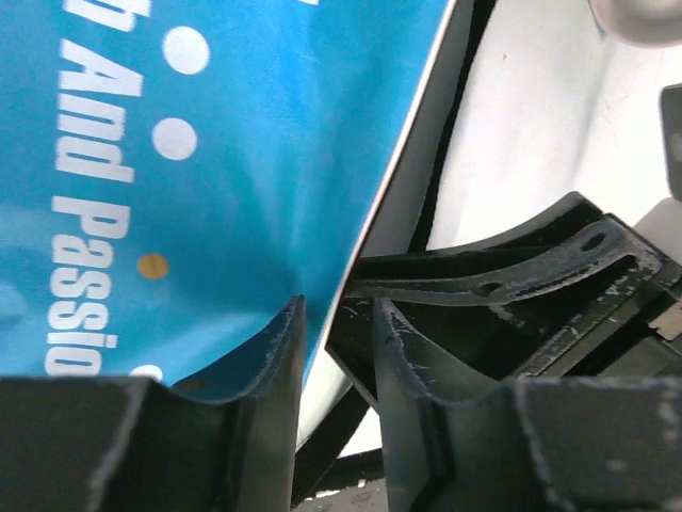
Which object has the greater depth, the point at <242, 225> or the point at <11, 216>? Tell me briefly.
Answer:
Looks like the point at <242, 225>.
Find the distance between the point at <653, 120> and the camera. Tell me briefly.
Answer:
About 30.5 cm from the camera.
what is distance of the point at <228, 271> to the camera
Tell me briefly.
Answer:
Close to 13.3 cm.
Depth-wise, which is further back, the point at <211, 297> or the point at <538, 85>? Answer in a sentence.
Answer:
That would be the point at <538, 85>.
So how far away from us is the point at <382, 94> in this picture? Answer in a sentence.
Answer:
The camera is 13.3 cm from the point at <382, 94>.
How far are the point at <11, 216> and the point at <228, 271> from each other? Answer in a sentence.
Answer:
I'd say 5.7 cm.
